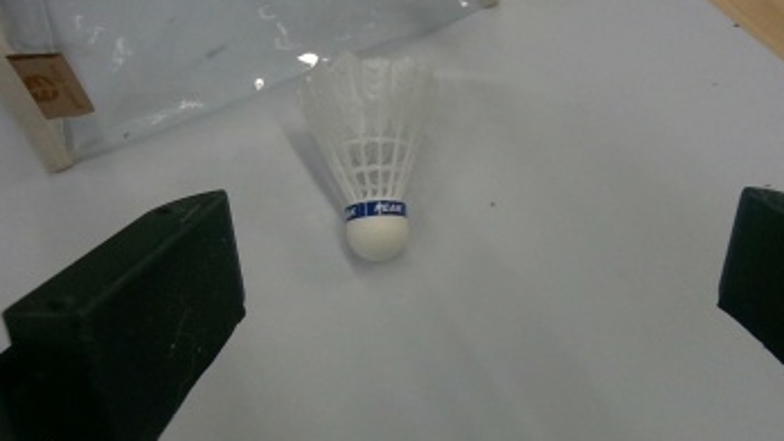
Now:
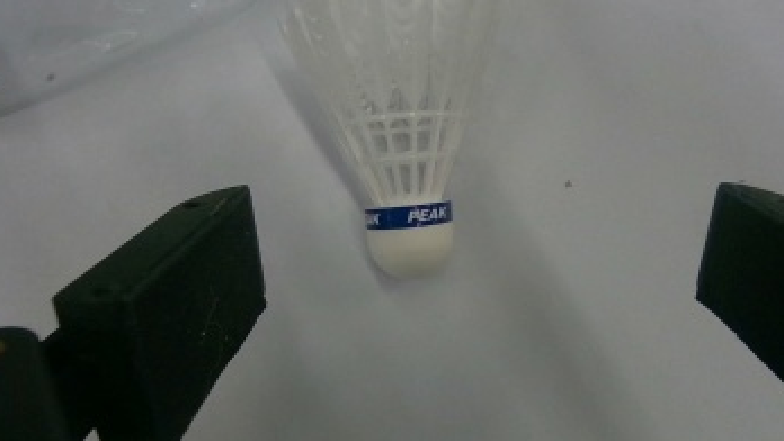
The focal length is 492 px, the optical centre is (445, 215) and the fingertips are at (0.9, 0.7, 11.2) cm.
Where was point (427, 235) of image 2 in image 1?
[388, 223]
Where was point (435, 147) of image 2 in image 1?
[395, 162]
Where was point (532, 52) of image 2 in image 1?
[466, 121]
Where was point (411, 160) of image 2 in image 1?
[377, 170]
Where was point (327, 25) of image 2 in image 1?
[326, 84]
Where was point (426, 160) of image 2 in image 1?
[388, 171]
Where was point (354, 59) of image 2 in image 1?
[341, 104]
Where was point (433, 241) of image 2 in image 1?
[393, 228]
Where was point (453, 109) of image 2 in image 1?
[406, 139]
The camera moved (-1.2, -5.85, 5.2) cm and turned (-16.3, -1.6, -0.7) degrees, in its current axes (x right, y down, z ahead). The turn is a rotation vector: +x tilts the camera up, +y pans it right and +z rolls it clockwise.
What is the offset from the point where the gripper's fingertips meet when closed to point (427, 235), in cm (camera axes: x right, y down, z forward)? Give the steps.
Same point in image 1: (388, 223)
Lens distortion: small
Without the rotation = (388, 223) rotated by (16.3, 1.6, 0.7) degrees = (401, 79)
Shift in y = 79 − 235 = -156 px
Pixels from centre = 79 − 215 = -136 px
Depth = (focal length × move down − pixels from centre × move ahead) / shift = (492 × (-5.85) − (-136) × 5.2) / (-156) = (-2878.2 − (-707.2)) / (-156) = -2171 / (-156) = 13.9 cm
Right of the camera = (x − centre x) × depth / focal length = (427 − 445) × 13.9 / 492 = -0.5 cm
Down from the camera = (y − centre y) × depth / focal length = (235 − 215) × 13.9 / 492 = 0.6 cm
Offset = (right, down, depth) − fingertips = (-0.5, 0.6, 13.9) − (0.9, 0.7, 11.2) = (-1.4, -0.1, 2.7) cm
Between the fingers? no
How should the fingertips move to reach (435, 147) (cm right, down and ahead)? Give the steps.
Same point in image 1: (395, 162)
Lens distortion: small
Without the rotation = (395, 162) rotated by (16.3, 1.6, 0.7) degrees = (407, 11)
Shift in y = 11 − 147 = -136 px
Pixels from centre = 11 − 215 = -204 px
Depth = (focal length × move down − pixels from centre × move ahead) / shift = (492 × (-5.85) − (-204) × 5.2) / (-136) = (-2878.2 − (-1060.8)) / (-136) = -1817.4 / (-136) = 13.4 cm
Right of the camera = (x − centre x) × depth / focal length = (435 − 445) × 13.4 / 492 = -0.3 cm
Down from the camera = (y − centre y) × depth / focal length = (147 − 215) × 13.4 / 492 = -1.9 cm
Offset = (right, down, depth) − fingertips = (-0.3, -1.9, 13.4) − (0.9, 0.7, 11.2) = (-1.2, -2.6, 2.2) cm
Between the fingers? no
